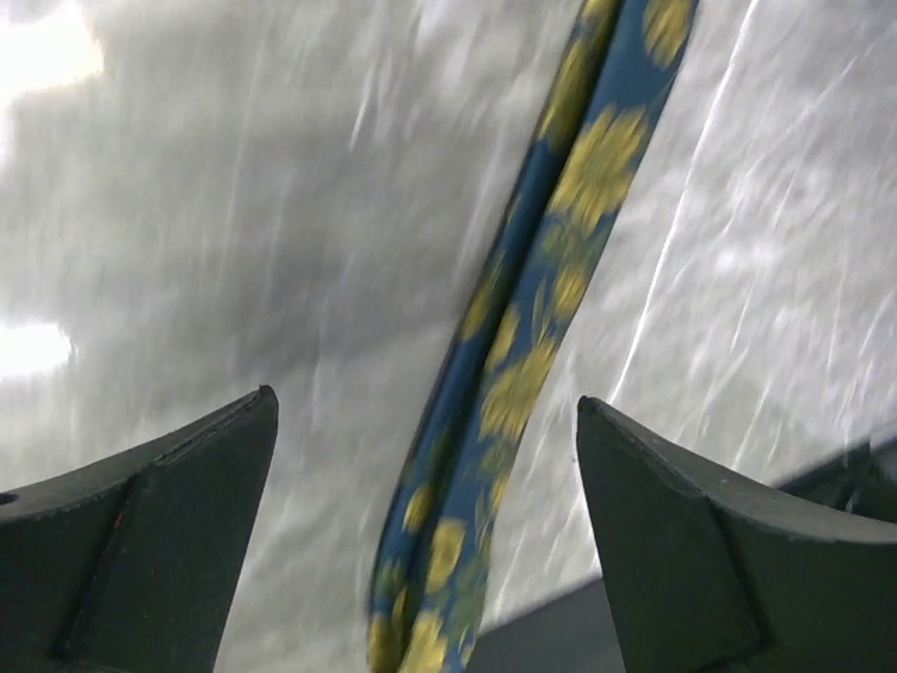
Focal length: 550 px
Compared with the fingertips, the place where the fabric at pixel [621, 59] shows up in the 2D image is higher.
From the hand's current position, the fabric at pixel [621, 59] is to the right.
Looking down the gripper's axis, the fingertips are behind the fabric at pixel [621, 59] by 0.125 meters.
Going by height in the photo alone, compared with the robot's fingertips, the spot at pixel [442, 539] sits lower.
